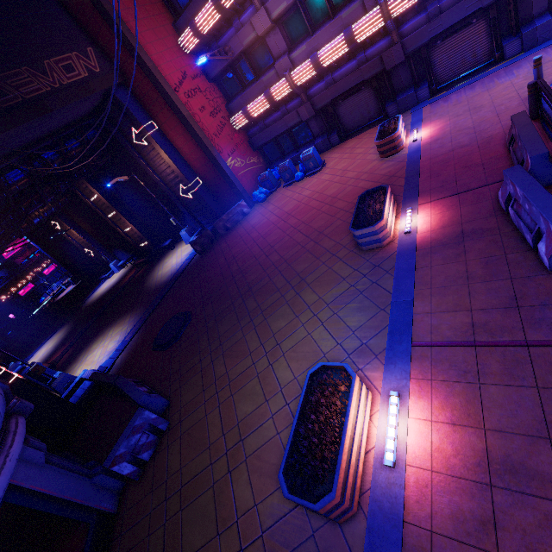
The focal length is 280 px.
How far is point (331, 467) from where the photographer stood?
4.14 meters

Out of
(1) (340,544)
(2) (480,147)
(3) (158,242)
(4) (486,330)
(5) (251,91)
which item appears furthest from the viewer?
(3) (158,242)

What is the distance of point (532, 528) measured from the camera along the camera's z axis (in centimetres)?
323

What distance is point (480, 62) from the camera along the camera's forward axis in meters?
12.9

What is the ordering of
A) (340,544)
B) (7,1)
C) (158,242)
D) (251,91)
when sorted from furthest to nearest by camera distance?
1. (158,242)
2. (251,91)
3. (7,1)
4. (340,544)

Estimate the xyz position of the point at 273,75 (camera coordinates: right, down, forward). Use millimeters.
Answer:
(-122, -11387, 15672)

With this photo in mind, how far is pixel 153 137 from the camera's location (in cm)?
1588

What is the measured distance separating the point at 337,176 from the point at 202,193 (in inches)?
351

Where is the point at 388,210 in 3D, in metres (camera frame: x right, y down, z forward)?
(3.39, -1.96, 8.31)

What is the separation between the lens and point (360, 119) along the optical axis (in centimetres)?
1633

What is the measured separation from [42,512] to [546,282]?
10.9 meters

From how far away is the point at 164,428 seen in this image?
311 inches

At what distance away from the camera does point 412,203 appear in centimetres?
877

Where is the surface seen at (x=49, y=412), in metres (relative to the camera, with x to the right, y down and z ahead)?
(-8.62, 5.20, 10.51)

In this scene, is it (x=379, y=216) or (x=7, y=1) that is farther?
(x=7, y=1)

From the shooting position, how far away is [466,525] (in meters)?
3.53

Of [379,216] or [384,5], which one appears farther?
[384,5]

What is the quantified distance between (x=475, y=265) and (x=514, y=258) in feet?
2.15

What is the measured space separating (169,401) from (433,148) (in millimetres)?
12924

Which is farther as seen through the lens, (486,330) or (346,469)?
(486,330)

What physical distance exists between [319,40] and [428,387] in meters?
16.5

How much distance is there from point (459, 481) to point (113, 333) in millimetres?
17355

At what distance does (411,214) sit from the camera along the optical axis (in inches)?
331
